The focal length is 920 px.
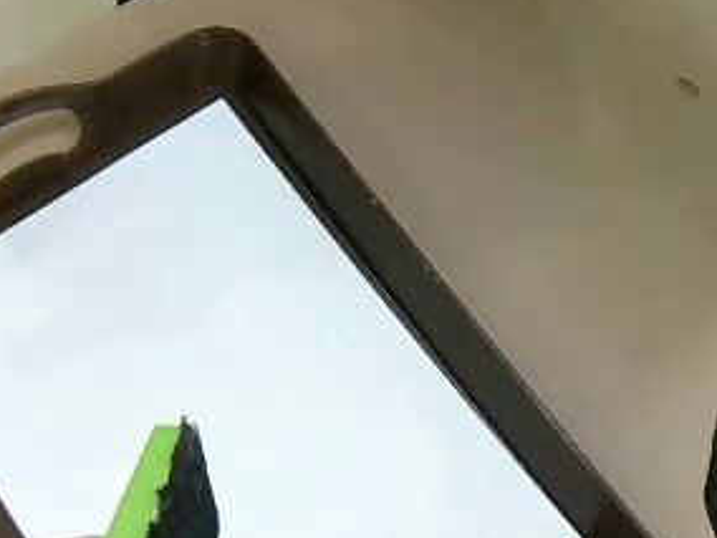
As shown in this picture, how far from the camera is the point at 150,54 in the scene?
472 millimetres

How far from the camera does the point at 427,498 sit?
0.428 meters

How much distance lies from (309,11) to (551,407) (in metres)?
0.265

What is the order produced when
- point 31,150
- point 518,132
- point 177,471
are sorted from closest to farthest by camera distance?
point 177,471 → point 31,150 → point 518,132

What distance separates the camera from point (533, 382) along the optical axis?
45.6 centimetres

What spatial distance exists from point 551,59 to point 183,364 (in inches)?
10.83

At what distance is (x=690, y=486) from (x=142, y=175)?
1.077 feet

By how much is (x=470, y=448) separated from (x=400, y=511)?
1.82 inches

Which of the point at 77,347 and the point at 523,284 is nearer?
the point at 77,347

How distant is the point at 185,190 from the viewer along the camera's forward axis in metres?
0.472

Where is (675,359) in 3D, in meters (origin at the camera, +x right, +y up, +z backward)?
(0.167, -0.051, -0.465)

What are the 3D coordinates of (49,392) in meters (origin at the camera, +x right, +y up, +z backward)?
(-0.152, -0.063, -0.432)

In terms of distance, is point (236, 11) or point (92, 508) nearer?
point (92, 508)

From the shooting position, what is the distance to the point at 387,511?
1.397 ft

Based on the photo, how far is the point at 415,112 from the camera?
0.503 meters

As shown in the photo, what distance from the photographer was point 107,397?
1.421ft

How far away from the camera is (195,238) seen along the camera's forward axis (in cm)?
46.4

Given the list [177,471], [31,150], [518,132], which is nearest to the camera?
[177,471]

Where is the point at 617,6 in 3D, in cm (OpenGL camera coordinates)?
(16.2, 16.3, -53.9)

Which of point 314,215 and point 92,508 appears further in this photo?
point 314,215

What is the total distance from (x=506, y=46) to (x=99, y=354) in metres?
0.289

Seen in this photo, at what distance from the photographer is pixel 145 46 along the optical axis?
19.84 inches

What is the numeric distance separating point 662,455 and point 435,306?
0.466 ft
